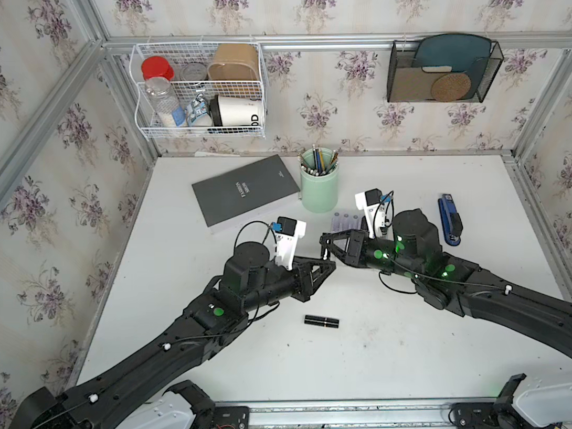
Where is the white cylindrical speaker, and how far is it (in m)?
(227, 110), 0.946 m
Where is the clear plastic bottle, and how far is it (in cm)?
(163, 98), 87.8 cm
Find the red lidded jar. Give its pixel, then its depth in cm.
(152, 66), 93.3 cm
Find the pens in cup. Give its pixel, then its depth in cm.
(314, 164), 104.1 cm
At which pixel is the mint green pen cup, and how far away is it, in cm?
(319, 167), 106.1 cm
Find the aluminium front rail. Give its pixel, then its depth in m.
(339, 428), 0.760 m
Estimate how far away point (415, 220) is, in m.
0.609
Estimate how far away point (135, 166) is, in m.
1.165
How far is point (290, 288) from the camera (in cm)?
67.2
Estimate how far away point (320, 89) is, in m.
1.103
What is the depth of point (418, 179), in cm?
118.5
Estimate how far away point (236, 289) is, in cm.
58.5
